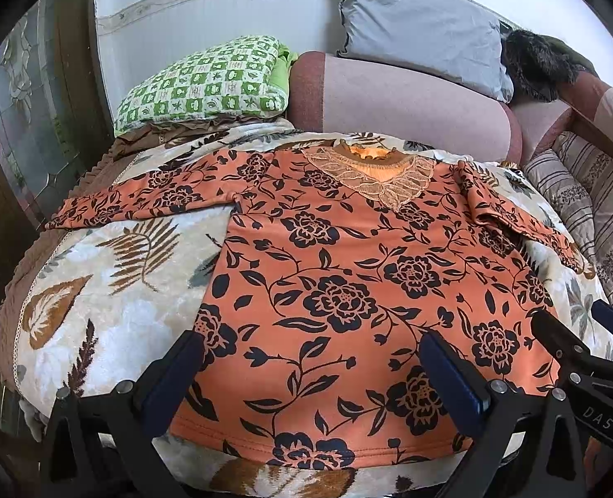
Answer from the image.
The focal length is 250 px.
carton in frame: no
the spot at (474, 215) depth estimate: 369 millimeters
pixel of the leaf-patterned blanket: (104, 306)
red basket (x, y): no red basket in this image
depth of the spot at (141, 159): 485 millimeters
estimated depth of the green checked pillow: 492 millimeters
